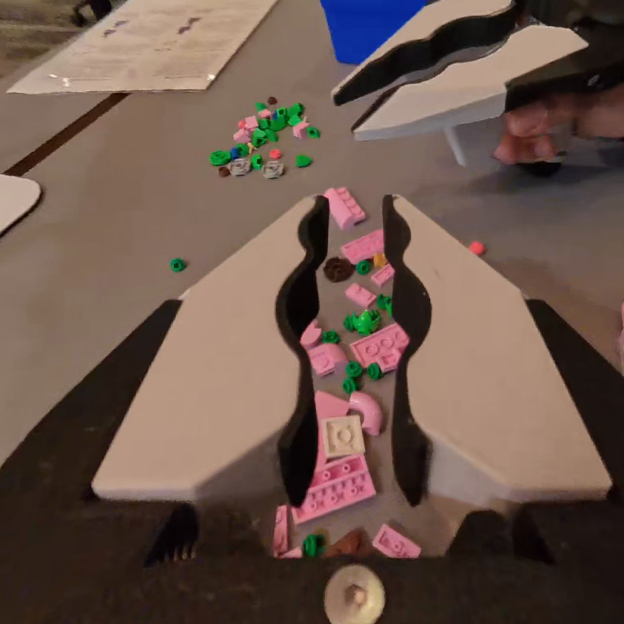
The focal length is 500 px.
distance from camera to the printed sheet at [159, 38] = 55.2 centimeters
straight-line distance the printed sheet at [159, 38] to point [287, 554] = 55.7 centimeters
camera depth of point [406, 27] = 21.4 centimeters
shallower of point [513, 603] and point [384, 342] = point [513, 603]
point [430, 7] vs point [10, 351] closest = point [430, 7]
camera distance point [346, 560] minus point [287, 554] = -13.4 centimeters
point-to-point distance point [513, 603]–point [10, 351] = 29.7 centimeters
